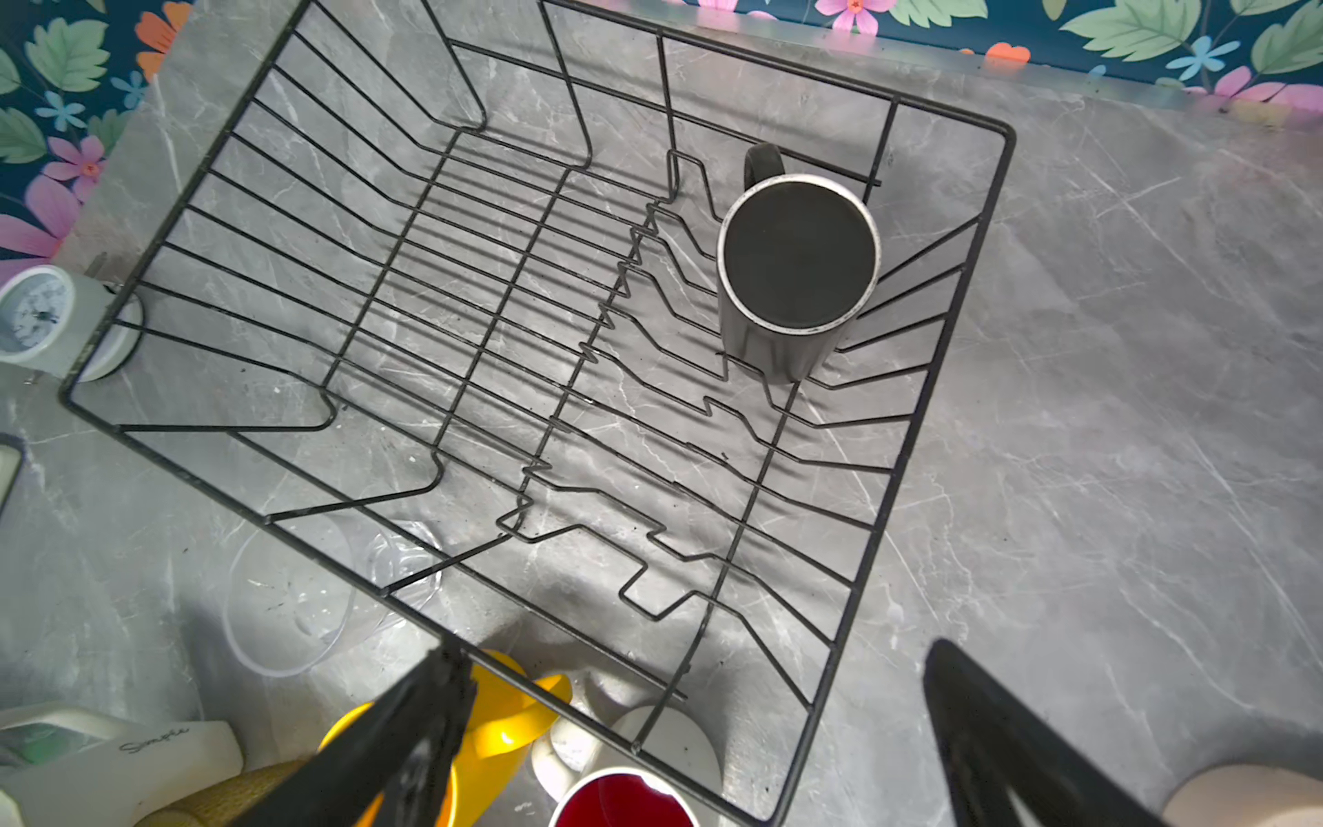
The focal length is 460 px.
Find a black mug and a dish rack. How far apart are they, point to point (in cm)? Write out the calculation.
Black mug: at (796, 242), depth: about 22.6 cm
Dish rack: at (424, 273), depth: about 39.0 cm
Gap across the image: about 27.8 cm
Depth gap = 39.0 - 22.6 = 16.4 cm
Distance = sqrt(gap across the image^2 + depth gap^2) = sqrt(27.8^2 + 16.4^2) = 32.3 cm
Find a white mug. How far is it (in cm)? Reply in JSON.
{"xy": [613, 790], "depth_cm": 27.2}
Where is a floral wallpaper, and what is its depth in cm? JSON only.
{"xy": [1237, 67], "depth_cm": 33.8}
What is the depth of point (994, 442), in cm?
31.5
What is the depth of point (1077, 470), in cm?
30.6
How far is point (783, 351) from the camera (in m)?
0.237
